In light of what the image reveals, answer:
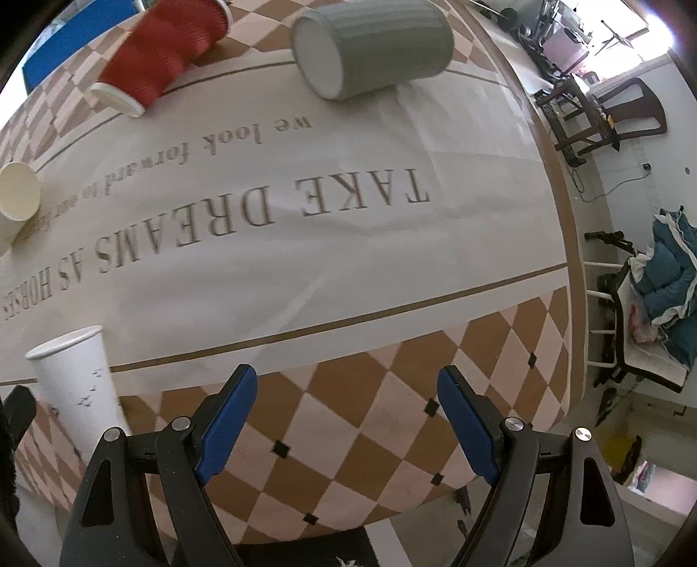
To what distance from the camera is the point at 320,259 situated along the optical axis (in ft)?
0.563

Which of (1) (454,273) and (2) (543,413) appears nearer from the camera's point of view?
(1) (454,273)

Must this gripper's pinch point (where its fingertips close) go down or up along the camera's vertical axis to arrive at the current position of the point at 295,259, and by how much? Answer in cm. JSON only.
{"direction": "up", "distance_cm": 6.0}

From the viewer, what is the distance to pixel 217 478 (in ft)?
0.524

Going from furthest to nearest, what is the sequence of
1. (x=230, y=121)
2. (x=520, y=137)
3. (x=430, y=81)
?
(x=520, y=137) → (x=430, y=81) → (x=230, y=121)

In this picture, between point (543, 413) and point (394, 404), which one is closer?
point (394, 404)

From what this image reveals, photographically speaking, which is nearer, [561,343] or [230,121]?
[230,121]

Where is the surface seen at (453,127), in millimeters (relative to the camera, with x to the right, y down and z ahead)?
(94, -150, 189)

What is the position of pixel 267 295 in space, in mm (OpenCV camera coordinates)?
(-51, -1, 166)

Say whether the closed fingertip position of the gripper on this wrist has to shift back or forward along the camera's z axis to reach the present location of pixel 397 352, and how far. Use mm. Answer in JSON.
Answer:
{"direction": "forward", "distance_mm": 54}

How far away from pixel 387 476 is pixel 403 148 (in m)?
0.263

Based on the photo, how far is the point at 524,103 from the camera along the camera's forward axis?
210 millimetres

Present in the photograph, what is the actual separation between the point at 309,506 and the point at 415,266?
212mm

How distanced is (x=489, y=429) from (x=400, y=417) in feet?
0.422

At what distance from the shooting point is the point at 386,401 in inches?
7.21

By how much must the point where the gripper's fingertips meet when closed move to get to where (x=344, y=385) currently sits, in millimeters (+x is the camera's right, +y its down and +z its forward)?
(-3, 24, 48)

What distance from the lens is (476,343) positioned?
7.73 inches

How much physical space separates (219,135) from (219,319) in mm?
133

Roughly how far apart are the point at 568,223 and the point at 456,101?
0.603 feet

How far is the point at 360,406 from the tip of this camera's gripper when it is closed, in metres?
0.065

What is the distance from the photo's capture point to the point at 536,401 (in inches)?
8.50

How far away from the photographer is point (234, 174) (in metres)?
0.158

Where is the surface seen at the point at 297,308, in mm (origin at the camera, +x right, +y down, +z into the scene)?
(-31, 7, 170)

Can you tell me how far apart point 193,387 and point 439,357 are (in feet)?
0.590

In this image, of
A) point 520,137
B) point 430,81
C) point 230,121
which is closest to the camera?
point 230,121

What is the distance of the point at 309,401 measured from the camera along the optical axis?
6.80 inches

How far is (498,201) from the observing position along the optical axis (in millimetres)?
199
